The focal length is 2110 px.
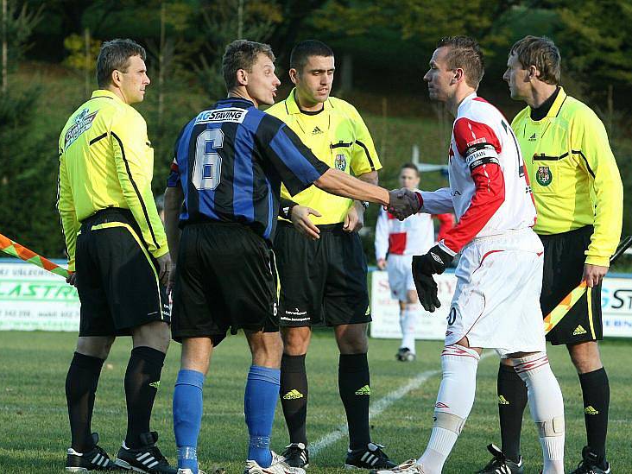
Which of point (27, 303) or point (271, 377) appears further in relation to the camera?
point (27, 303)

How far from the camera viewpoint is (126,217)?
40.9 feet

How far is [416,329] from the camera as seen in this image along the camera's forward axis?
3825cm

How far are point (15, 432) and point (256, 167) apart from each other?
4.22m

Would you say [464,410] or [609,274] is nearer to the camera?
[464,410]

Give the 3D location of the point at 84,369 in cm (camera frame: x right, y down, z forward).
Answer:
(-137, 79, 1249)

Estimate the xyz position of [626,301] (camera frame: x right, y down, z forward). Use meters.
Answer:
(5.51, 1.15, 37.41)

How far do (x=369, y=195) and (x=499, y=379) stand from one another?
1907 mm

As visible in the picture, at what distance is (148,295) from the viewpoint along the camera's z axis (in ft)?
40.2

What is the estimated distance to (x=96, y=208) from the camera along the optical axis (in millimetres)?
12342

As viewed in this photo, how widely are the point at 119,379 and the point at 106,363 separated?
11.3 ft

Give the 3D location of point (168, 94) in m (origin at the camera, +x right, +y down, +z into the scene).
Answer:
(-3.83, -3.71, 54.90)

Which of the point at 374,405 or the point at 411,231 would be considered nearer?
the point at 374,405

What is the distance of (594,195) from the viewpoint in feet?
40.6

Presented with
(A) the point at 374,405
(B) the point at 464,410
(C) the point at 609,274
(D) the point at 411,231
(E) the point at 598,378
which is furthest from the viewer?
(C) the point at 609,274

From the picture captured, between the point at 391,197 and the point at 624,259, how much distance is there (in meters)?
41.2

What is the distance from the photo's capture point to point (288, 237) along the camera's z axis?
1352 centimetres

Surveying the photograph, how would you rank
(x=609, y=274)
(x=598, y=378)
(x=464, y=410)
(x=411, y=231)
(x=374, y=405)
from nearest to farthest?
(x=464, y=410)
(x=598, y=378)
(x=374, y=405)
(x=411, y=231)
(x=609, y=274)

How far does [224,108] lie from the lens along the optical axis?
11.2 metres

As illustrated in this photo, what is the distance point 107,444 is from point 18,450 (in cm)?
101

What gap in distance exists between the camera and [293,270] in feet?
44.1

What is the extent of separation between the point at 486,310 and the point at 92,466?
9.26ft

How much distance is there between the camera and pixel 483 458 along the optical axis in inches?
525
